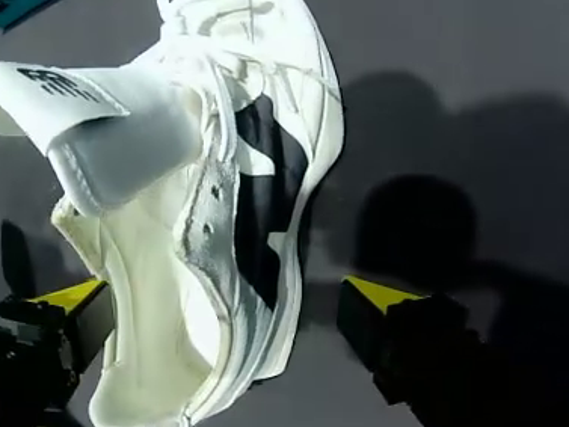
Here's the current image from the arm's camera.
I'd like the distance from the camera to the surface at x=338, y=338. 199 mm.
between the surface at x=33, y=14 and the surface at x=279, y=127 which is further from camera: The surface at x=33, y=14.
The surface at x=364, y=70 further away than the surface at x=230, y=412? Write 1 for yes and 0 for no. 0
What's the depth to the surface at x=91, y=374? 288 mm.
